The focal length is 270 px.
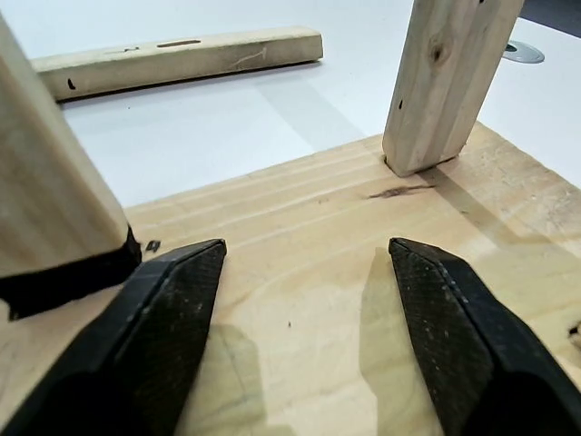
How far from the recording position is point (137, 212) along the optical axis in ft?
0.409

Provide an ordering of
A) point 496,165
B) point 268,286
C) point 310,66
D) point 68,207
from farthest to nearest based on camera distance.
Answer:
point 310,66
point 496,165
point 268,286
point 68,207

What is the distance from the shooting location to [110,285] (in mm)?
98

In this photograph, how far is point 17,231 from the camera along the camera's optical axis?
7.1cm

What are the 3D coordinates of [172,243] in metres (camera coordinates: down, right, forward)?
(0.005, -0.052, 0.110)

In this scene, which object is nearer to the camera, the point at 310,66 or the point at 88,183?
the point at 88,183

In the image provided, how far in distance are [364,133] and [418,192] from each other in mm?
57

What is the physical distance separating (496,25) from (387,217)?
85 mm

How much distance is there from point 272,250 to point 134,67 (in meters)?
0.180

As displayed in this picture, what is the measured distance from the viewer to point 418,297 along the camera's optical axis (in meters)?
0.080

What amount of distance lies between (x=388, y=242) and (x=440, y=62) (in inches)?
2.88

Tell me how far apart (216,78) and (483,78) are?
17.7cm

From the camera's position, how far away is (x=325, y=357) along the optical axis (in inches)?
3.33

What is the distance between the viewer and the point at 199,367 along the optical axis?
0.268 ft

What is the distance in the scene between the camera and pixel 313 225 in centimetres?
11.8

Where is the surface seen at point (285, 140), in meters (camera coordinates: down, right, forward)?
(-0.054, -0.009, 0.162)

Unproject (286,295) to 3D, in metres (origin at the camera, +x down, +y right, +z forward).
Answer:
(0.023, -0.005, 0.097)

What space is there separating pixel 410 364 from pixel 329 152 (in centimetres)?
11.2

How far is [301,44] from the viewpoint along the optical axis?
0.725ft

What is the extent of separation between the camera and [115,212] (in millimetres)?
88

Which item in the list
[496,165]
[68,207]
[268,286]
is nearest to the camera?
[68,207]

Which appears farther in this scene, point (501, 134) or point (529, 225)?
point (501, 134)

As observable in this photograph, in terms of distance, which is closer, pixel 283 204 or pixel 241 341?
pixel 241 341
